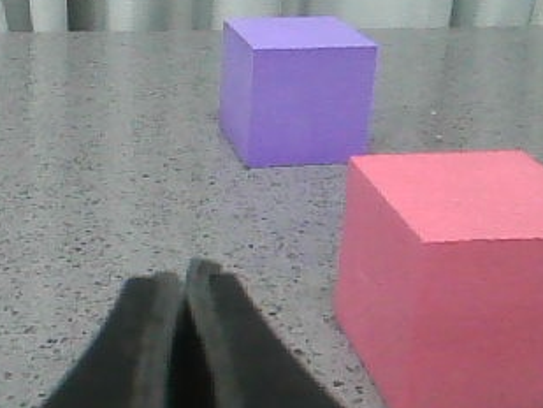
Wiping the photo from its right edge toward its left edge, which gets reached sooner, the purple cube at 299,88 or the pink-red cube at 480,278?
the pink-red cube
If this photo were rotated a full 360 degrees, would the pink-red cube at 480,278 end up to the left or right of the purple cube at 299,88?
right
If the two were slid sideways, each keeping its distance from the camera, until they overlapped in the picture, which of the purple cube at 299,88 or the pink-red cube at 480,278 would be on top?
the pink-red cube
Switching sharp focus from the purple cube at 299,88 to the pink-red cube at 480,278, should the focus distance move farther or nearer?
nearer
